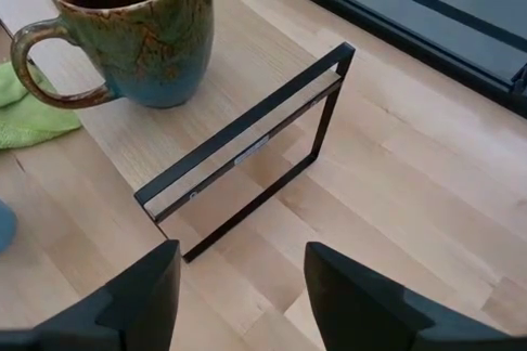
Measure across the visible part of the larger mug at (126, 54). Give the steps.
Real size ≈ 12.7 cm
Endpoints: (11, 54), (209, 54)
Size in pixels = 209 - 11 = 198 px
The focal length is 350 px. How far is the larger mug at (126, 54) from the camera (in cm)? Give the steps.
Depth = focal length × real size / size in pixels = 350 × 12.7 / 198 = 22.4 cm
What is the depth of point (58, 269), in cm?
40.4
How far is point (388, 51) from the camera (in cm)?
49.4
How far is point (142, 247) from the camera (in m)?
0.407
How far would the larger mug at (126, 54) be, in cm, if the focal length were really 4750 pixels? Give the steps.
Depth = focal length × real size / size in pixels = 4750 × 12.7 / 198 = 304.7 cm
